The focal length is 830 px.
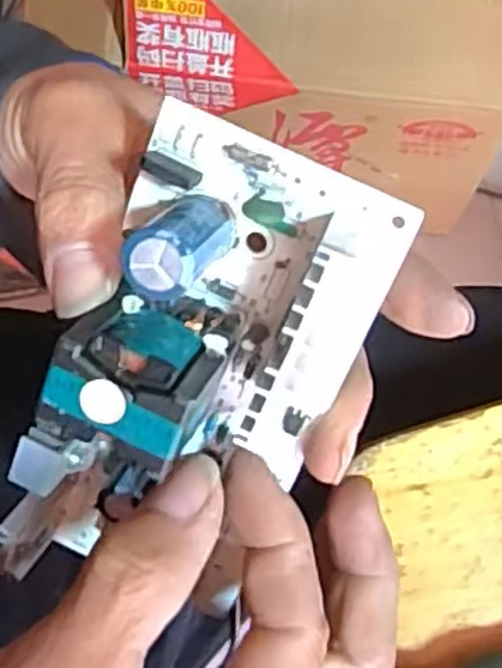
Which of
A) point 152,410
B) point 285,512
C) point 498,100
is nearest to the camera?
point 152,410

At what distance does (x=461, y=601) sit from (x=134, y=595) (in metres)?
0.13

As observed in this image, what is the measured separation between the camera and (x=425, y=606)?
0.901 feet

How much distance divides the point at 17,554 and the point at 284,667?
89mm

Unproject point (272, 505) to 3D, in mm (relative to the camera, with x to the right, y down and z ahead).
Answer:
(6, 45, 221)

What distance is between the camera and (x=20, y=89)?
249 mm

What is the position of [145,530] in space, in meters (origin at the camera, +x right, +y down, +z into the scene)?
(-0.025, 0.047, 0.205)

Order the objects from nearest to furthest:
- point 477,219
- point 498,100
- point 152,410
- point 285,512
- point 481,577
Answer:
1. point 152,410
2. point 285,512
3. point 481,577
4. point 498,100
5. point 477,219

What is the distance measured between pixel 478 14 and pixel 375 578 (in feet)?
1.51

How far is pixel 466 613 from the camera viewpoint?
27.4cm

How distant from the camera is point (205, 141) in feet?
0.69

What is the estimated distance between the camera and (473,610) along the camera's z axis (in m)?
0.27

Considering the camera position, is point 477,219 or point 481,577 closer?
point 481,577

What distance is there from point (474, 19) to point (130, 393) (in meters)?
0.48

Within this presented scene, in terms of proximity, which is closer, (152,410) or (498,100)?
(152,410)

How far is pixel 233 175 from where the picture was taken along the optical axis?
0.21 metres

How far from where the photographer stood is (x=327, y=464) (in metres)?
0.23

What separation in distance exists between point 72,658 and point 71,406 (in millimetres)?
56

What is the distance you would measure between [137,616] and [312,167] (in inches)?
4.50

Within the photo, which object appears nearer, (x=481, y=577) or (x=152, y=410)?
(x=152, y=410)

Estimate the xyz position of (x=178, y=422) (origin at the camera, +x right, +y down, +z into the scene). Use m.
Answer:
(-0.017, 0.020, 0.198)

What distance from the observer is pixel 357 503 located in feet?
0.80

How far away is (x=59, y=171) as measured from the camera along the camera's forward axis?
0.724 ft
